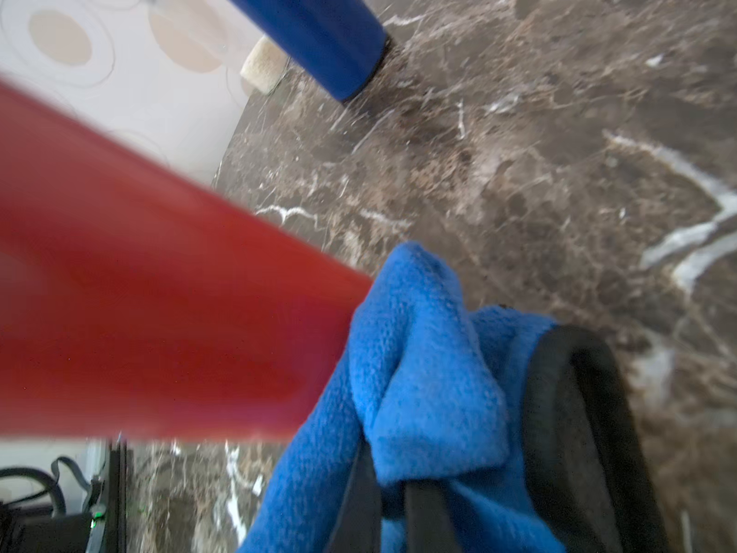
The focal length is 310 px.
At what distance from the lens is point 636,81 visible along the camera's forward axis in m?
0.102

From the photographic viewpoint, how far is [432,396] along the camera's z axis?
0.070 meters

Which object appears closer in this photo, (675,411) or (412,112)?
(675,411)

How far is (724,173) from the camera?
7.9 centimetres

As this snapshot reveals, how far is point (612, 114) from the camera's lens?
105 millimetres

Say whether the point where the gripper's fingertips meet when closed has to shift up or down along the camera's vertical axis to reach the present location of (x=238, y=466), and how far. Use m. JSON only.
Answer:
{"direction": "down", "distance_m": 0.069}

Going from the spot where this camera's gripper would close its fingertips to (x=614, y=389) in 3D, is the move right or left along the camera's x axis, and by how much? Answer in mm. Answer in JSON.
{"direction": "right", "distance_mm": 58}

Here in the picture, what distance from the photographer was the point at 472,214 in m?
0.138

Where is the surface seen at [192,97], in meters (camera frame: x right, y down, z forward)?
(-0.290, -0.278, 0.540)

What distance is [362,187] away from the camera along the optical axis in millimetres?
208

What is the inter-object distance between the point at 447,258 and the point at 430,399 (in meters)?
0.081

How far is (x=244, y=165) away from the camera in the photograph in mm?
421

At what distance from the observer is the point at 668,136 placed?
0.299 feet

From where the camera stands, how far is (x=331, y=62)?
232 mm

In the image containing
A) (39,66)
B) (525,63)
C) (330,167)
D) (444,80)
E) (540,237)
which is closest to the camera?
(540,237)

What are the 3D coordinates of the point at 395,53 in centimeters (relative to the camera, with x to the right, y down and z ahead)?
(2.1, -15.5, 22.9)

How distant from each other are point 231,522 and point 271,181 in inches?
10.64

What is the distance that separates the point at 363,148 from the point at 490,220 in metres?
0.124

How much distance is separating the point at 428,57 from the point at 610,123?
0.432 feet

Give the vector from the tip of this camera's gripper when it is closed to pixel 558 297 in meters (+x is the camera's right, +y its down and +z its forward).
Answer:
(0.057, -0.043, 0.006)

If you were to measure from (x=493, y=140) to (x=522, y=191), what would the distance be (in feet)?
0.107

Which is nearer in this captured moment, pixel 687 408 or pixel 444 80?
pixel 687 408

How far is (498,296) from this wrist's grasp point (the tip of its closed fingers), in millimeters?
65

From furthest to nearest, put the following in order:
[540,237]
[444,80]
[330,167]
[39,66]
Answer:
[39,66], [330,167], [444,80], [540,237]

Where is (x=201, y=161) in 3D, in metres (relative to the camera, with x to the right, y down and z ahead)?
(-0.292, -0.188, 0.572)

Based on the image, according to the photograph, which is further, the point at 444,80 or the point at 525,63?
the point at 444,80
